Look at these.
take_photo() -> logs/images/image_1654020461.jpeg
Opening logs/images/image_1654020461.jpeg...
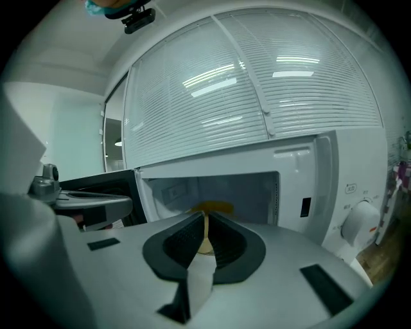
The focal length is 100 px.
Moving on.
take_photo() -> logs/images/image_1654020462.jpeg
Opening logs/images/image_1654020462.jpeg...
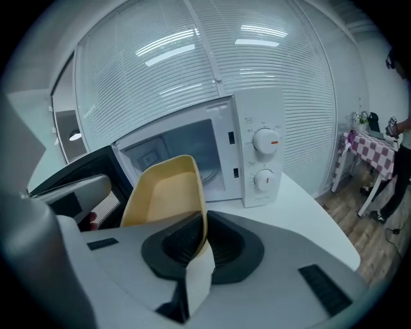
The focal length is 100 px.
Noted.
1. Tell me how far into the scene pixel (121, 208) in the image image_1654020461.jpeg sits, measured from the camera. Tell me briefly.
Approximately 10.8 centimeters.
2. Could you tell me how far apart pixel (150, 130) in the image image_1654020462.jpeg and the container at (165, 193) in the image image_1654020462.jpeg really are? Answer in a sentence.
I'd say 14.1 centimeters.
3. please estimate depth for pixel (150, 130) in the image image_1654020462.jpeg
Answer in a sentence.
It's about 19.0 centimeters away.
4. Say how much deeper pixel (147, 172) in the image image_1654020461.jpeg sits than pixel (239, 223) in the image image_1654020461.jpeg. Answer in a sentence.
It's 12.7 centimeters farther away.
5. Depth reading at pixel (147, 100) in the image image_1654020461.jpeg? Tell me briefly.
Maybe 63.8 centimeters.
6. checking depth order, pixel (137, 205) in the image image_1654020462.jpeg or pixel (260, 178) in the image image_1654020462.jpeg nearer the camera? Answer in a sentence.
That's pixel (137, 205) in the image image_1654020462.jpeg.
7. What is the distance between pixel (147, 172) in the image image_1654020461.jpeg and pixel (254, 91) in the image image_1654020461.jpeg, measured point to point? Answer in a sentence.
It's about 52.6 centimeters.
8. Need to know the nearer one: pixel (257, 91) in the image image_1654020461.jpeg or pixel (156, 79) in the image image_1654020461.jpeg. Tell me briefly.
pixel (257, 91) in the image image_1654020461.jpeg
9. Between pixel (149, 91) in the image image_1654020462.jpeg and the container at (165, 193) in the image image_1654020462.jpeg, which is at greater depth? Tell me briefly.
Pixel (149, 91) in the image image_1654020462.jpeg.
